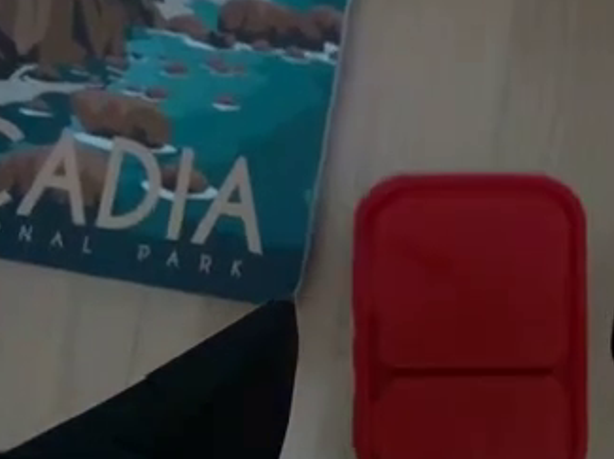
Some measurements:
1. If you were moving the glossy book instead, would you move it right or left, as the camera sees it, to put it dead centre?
Right
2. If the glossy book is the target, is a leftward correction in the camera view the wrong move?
No
